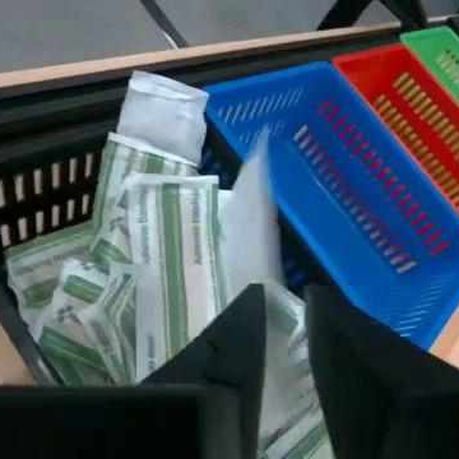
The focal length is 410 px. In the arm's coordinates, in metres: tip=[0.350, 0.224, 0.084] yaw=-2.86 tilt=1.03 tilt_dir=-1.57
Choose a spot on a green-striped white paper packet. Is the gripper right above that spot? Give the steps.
Green-striped white paper packet: at (180, 292)
Where the gripper would land: (185, 391)
Offset right in the image ≈ -0.018 m
Offset up in the image ≈ 0.020 m
Image right, in the arm's axes = (cos(yaw), sin(yaw)) = (cos(-2.86), sin(-2.86)) = (-0.961, -0.278)
Image up, in the arm's axes = (-sin(yaw), cos(yaw)) = (0.278, -0.961)
Move = offset right × image right + offset up × image up = -0.018 × (-0.961, -0.278) + 0.020 × (0.278, -0.961) = (0.023, -0.014) m
New position = tip + move = (0.350, 0.224) + (0.023, -0.014) = (0.373, 0.210) m
Distance to move = √(0.023² + (-0.014)²) = 0.027 m
Lined up (within 0.02 m)? 0.027 ≥ 0.02, so no
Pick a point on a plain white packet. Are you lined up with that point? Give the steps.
Plain white packet: at (163, 103)
Where the gripper would land: (185, 391)
Offset right in the image ≈ -0.038 m
Offset up in the image ≈ 0.091 m
Image right, in the arm's axes = (cos(yaw), sin(yaw)) = (cos(-2.86), sin(-2.86)) = (-0.961, -0.278)
Image up, in the arm's axes = (-sin(yaw), cos(yaw)) = (0.278, -0.961)
Move = offset right × image right + offset up × image up = -0.038 × (-0.961, -0.278) + 0.091 × (0.278, -0.961) = (0.062, -0.077) m
New position = tip + move = (0.350, 0.224) + (0.062, -0.077) = (0.412, 0.147) m
Distance to move = √(0.062² + (-0.077)²) = 0.099 m
Lined up (within 0.02 m)? 0.099 ≥ 0.02, so no
